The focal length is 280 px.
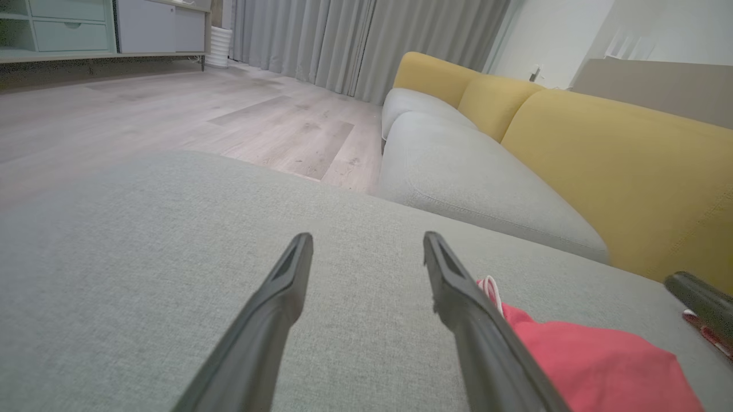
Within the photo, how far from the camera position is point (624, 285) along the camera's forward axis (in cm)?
42.0

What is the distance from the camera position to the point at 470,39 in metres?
3.117

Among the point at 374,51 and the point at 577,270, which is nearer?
the point at 577,270

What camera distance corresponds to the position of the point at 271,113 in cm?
196.8

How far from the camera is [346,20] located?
123.08 inches

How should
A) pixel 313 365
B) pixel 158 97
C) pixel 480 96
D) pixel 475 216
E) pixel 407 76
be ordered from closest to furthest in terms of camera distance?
pixel 313 365, pixel 475 216, pixel 158 97, pixel 480 96, pixel 407 76

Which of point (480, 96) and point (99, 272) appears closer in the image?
point (99, 272)

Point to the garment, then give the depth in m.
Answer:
[596, 367], 0.203 m

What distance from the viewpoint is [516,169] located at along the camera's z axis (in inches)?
37.40

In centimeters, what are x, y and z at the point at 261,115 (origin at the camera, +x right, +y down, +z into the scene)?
(-69.5, -68.0, 184.2)

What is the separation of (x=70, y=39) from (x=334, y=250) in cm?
206.3

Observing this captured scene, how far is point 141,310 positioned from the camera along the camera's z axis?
0.637 feet

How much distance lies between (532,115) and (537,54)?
115.1 cm

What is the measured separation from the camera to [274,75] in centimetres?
329.1

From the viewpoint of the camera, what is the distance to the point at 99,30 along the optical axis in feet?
4.792

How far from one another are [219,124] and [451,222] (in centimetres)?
151.5

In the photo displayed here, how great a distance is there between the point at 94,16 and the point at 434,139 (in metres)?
1.952

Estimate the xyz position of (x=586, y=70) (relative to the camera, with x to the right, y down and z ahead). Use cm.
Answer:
(121.2, -81.7, 148.3)
